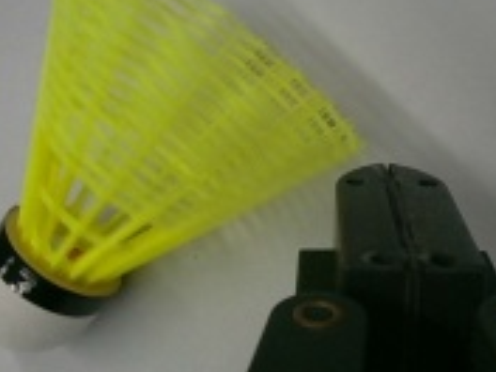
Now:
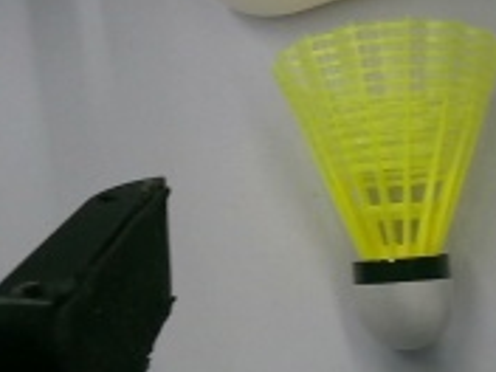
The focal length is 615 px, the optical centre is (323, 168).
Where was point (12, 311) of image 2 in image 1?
on the gripper
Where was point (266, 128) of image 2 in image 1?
out of view
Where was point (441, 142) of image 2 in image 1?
moved
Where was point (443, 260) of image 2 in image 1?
moved
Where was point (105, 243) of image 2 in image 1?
on the gripper
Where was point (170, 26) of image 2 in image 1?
out of view
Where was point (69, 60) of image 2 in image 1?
out of view
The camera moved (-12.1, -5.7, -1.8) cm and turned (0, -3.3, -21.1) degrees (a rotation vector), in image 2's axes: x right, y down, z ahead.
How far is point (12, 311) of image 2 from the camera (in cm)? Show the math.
Match in image 1: it moves with the camera, so can't triangulate
Depth ≈ 6.3 cm
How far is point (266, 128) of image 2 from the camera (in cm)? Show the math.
Match in image 1: out of view, so can't triangulate
Depth ≈ 20.9 cm
